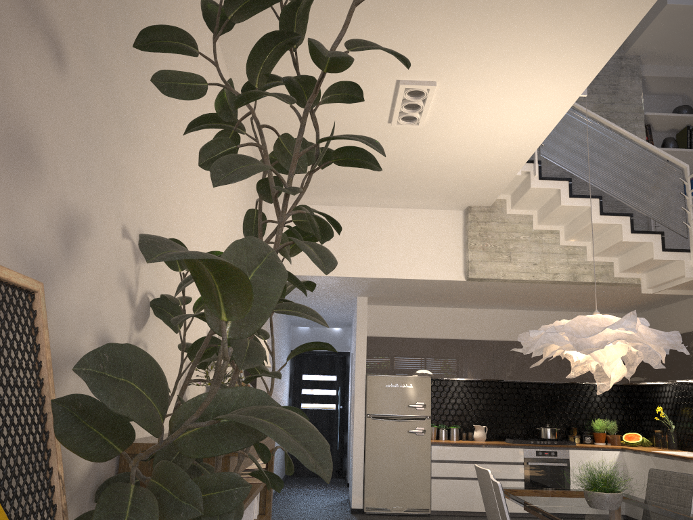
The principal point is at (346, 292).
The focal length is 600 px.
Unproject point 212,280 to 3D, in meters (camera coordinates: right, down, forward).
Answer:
(-0.20, -0.02, 0.90)

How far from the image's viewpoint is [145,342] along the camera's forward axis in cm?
250

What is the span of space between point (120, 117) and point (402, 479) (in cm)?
624

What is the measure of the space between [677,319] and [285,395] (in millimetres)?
5990

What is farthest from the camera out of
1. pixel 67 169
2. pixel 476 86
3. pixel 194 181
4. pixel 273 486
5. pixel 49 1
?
pixel 476 86

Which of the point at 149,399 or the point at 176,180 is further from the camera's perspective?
the point at 176,180

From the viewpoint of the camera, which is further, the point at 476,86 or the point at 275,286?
the point at 476,86

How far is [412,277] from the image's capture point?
22.0ft

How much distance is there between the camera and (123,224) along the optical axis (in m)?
2.20

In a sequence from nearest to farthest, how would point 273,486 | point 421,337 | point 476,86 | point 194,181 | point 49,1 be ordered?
point 49,1, point 273,486, point 194,181, point 476,86, point 421,337

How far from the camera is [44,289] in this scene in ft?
5.31

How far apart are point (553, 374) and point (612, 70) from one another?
387cm

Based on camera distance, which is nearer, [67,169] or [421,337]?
[67,169]

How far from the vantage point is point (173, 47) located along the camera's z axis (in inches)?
68.2

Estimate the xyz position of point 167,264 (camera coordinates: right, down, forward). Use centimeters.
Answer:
(-73, -12, 245)

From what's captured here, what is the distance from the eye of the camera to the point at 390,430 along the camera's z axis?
24.7ft

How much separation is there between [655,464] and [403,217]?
4050mm

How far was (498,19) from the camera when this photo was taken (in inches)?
137

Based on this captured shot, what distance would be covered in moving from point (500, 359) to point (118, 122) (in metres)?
6.81

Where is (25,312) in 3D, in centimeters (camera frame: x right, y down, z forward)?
(-82, 5, 152)

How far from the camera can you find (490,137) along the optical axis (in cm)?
498

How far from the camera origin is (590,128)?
5926 millimetres

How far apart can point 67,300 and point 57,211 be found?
0.26m
